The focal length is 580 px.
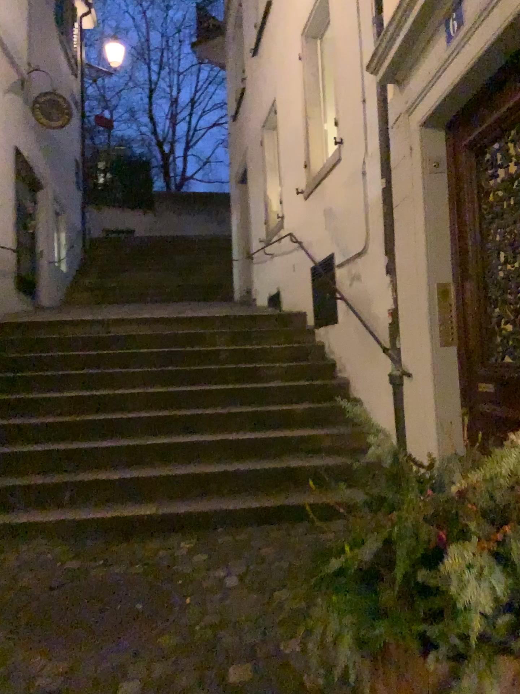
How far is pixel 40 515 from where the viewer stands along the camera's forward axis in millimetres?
3416

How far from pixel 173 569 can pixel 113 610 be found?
43 cm

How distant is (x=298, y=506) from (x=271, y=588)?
3.13 feet

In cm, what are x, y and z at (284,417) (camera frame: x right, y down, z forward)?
(20, 60, 442)

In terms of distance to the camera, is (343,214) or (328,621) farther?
(343,214)

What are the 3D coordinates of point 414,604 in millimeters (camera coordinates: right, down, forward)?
(318, 542, 1180)

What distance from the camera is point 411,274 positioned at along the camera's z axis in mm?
3098

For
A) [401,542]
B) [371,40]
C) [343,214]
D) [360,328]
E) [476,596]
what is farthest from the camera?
[343,214]

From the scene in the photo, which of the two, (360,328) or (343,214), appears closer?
(360,328)

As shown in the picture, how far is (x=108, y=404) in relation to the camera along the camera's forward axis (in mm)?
4648

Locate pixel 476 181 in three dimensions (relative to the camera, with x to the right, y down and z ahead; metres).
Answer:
(1.03, -0.74, 2.72)

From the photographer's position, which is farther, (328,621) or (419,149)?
(419,149)

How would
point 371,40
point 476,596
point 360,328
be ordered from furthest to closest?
point 360,328 → point 371,40 → point 476,596

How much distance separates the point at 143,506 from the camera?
3545 mm

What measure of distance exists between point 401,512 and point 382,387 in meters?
2.68

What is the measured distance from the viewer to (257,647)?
2.12 meters

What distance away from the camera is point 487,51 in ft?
7.65

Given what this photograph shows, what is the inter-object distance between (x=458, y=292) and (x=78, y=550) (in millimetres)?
2402

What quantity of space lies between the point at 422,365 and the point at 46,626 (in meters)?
2.12

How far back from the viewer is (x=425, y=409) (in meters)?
3.01

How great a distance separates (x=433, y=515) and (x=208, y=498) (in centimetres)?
257

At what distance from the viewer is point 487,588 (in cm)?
100

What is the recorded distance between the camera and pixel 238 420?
4.43m
